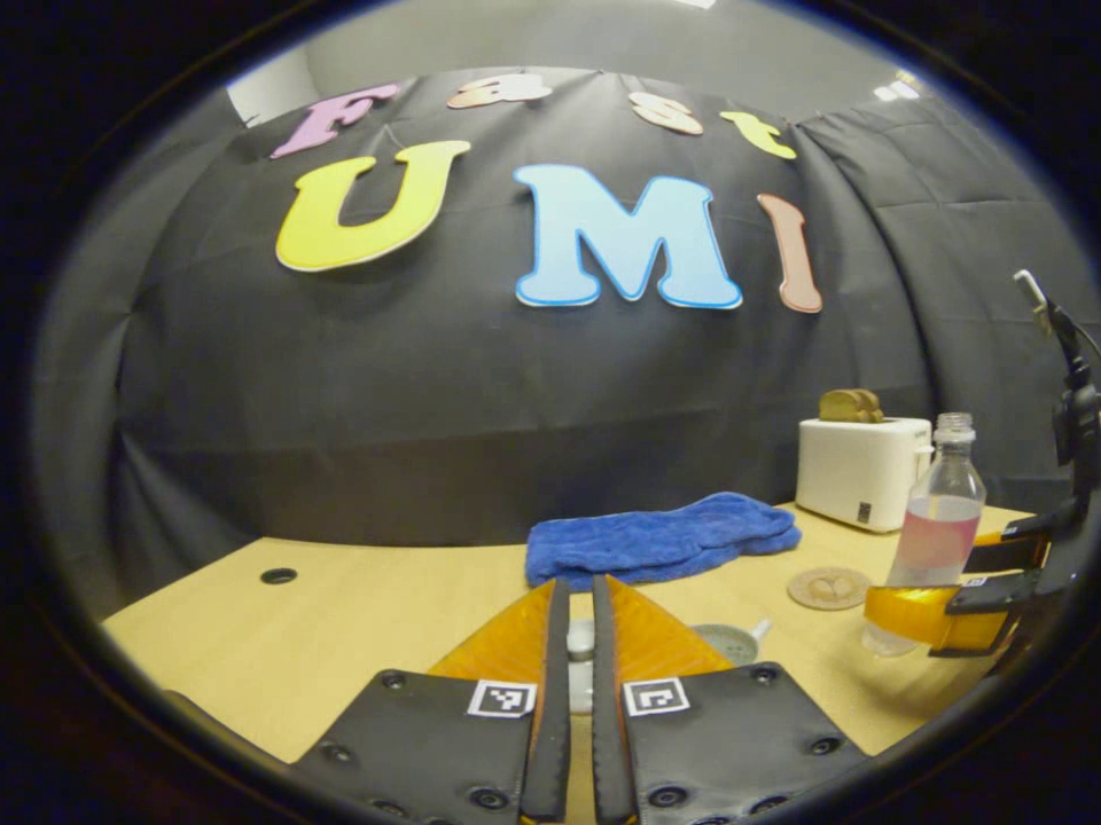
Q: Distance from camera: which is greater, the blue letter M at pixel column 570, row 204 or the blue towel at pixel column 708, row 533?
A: the blue letter M
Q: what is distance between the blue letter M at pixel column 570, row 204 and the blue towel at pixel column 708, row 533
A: around 62.5 cm
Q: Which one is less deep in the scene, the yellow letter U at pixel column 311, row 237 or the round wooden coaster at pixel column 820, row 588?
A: the round wooden coaster
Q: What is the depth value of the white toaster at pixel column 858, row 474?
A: around 41.5 cm
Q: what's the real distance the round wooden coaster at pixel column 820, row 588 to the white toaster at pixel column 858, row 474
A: around 23.1 cm
